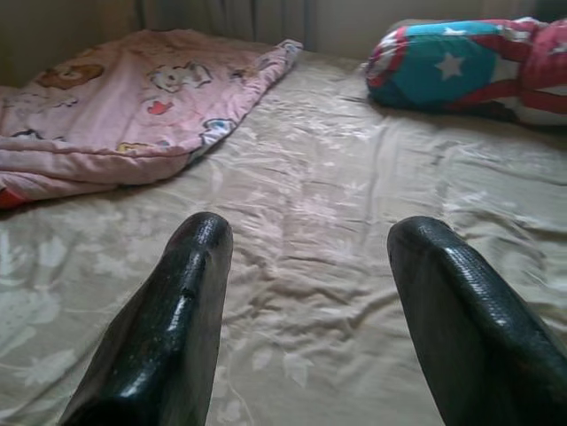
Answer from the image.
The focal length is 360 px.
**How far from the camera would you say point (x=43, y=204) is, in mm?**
603 millimetres

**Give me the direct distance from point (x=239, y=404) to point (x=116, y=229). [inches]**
13.6 inches

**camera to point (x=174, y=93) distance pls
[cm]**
95.3 centimetres

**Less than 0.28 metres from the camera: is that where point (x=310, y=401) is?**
no

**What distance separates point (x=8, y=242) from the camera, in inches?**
20.9 inches

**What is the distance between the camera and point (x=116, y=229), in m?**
0.577 metres

